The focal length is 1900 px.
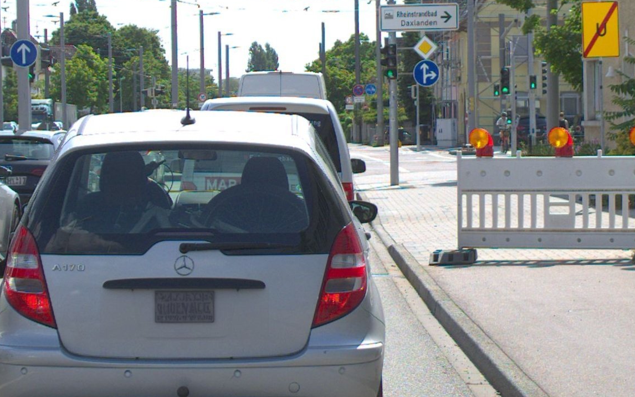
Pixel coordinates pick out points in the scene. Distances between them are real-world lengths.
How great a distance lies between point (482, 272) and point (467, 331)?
4.40 m

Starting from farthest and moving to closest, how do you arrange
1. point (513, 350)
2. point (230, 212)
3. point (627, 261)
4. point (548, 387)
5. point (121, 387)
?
point (627, 261)
point (513, 350)
point (548, 387)
point (230, 212)
point (121, 387)

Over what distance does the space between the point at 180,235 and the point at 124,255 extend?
688 millimetres

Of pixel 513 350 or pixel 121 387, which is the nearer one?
pixel 121 387

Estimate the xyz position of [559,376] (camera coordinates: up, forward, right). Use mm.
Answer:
(-989, 10738, 1362)

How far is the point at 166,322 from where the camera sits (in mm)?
7986

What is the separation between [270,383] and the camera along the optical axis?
7.85 meters

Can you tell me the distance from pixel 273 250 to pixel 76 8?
3347cm

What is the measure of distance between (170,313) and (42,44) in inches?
1333

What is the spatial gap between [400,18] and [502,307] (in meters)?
29.0

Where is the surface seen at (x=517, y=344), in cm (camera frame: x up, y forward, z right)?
(-94, 1243, 130)

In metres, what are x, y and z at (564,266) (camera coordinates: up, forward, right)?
(-0.66, 18.61, 2.40)

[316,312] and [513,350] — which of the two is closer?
[316,312]

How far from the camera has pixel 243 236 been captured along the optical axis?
912 cm

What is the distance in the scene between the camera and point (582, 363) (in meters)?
11.2

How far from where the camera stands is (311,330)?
310 inches

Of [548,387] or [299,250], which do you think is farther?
[548,387]

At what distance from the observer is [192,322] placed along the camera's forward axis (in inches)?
314

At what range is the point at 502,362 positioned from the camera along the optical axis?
11540mm

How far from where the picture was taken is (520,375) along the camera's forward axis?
10899mm

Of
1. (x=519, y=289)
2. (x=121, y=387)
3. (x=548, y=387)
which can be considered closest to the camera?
(x=121, y=387)

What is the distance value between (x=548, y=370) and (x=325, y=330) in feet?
10.9

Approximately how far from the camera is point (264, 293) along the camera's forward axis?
25.8ft
